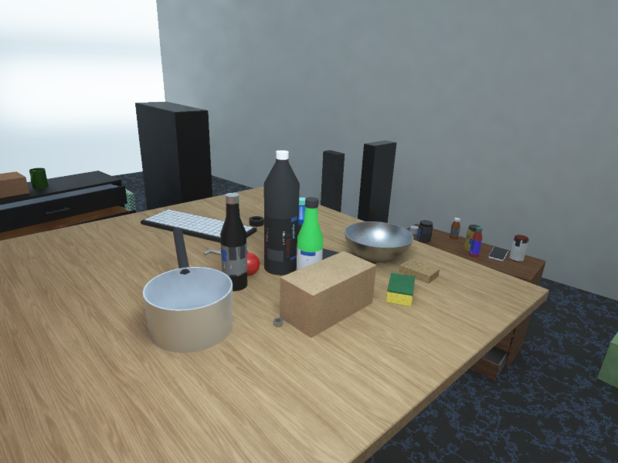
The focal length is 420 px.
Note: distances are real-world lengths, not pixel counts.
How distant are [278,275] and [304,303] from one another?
0.265 m

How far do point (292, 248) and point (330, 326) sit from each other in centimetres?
26.1

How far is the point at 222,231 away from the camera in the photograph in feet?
3.187

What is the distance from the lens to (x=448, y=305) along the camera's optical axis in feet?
3.246

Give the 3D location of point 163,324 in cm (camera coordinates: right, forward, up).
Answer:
(-26.6, 77.7, -17.0)

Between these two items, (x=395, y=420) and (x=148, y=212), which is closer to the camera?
(x=395, y=420)

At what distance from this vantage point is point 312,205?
36.76 inches

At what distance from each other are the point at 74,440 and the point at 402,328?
61.3cm

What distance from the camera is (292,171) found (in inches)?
40.45

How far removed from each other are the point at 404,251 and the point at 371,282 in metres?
0.236

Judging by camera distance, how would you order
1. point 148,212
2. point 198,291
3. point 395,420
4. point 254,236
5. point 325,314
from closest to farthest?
point 395,420
point 325,314
point 198,291
point 254,236
point 148,212

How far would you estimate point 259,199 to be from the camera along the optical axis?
1665 mm

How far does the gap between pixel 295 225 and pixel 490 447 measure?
131.5 cm

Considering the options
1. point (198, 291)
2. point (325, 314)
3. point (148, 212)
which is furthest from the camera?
point (148, 212)

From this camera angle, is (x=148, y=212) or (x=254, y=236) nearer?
(x=254, y=236)

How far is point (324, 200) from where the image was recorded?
297.8cm

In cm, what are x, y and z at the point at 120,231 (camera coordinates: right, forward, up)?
(-58.6, 131.8, -0.1)

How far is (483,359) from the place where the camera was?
2.041 metres

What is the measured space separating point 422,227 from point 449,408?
0.896 m

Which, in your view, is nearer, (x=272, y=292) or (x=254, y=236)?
(x=272, y=292)

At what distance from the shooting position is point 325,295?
0.844 meters

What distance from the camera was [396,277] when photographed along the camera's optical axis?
3.390 feet

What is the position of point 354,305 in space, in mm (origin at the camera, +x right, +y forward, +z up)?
(101, 934, -164)
